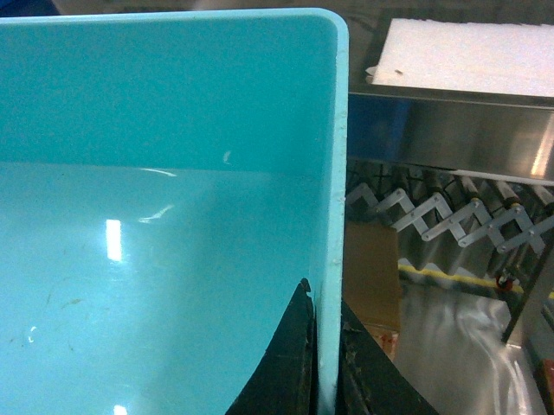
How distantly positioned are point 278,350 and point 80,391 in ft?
0.456

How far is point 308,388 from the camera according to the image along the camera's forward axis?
6.3 centimetres

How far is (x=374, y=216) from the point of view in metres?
1.128

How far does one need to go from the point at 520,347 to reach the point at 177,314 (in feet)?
3.411

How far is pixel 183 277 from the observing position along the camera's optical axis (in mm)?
182

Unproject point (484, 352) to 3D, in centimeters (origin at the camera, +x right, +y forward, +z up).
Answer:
(53.3, 90.0, -35.6)

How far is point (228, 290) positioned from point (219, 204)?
5.3cm

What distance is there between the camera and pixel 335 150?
0.094m

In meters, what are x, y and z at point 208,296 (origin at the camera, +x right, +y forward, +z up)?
(-0.037, 0.176, -0.040)

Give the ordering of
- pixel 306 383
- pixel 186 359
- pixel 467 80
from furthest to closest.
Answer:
1. pixel 467 80
2. pixel 186 359
3. pixel 306 383

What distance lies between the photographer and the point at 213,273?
0.180 meters

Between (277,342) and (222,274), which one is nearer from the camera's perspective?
(277,342)

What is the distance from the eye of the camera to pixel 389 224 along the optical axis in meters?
1.129

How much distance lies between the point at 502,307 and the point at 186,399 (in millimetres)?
1133

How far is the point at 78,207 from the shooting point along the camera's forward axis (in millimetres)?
214

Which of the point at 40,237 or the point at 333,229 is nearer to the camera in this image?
the point at 333,229

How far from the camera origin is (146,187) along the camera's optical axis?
216mm
